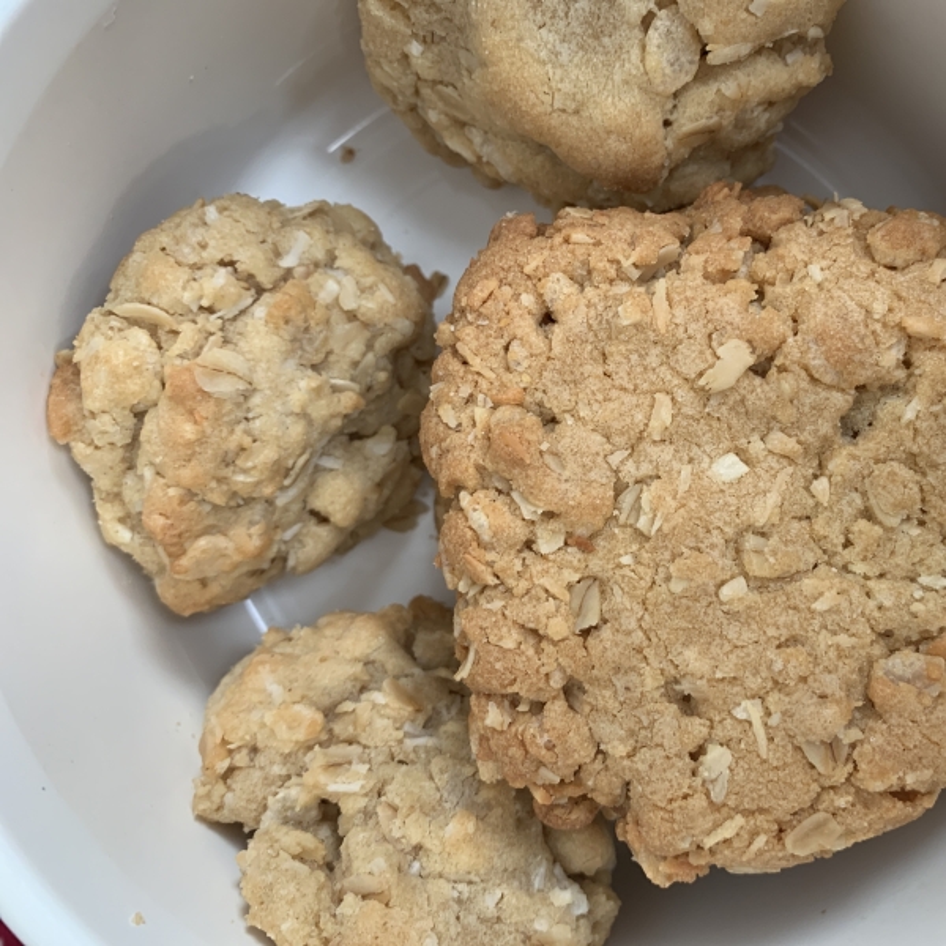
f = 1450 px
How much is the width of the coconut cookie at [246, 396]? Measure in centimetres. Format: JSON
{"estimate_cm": 5.0}

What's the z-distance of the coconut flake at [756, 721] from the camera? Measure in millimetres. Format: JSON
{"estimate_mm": 177}

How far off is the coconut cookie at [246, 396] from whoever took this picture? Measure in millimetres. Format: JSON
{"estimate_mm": 195}

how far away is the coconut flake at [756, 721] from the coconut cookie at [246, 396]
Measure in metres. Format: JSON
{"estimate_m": 0.079}

